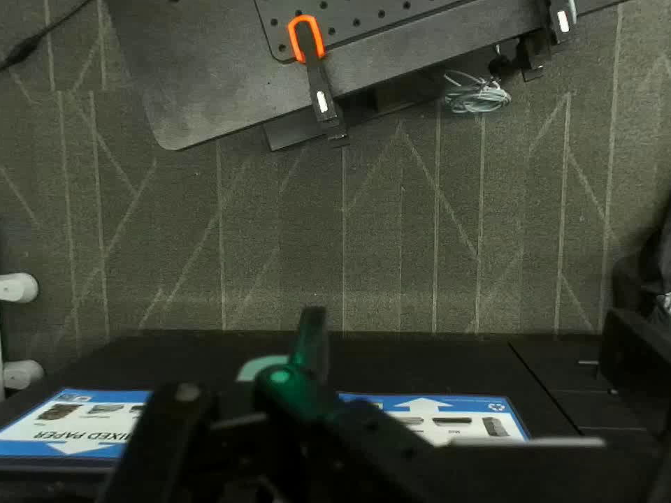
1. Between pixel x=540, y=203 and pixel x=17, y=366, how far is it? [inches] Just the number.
55.4
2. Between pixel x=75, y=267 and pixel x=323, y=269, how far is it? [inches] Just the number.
25.4
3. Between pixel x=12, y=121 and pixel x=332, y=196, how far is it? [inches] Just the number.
32.4
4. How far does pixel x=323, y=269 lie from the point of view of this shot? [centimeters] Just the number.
131.0
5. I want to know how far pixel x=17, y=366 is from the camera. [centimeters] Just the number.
139.6
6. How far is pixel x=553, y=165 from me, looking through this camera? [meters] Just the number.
1.213
